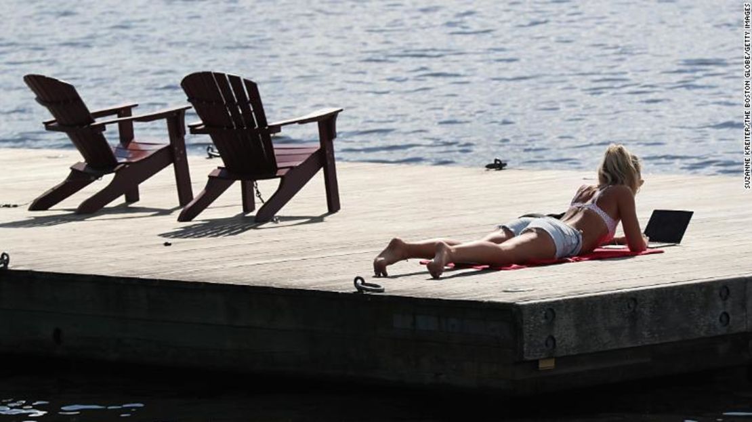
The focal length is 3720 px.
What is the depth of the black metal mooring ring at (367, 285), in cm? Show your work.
Edge pixels: (353, 279), (383, 292)
Real size ≈ 14.7 cm
Size in pixels = √((383 − 353)² + (292 − 279)²) = 33 px
Distance = focal length × real size ÷ size in pixels = 3720 × 14.7 ÷ 33 = 1657.1 cm
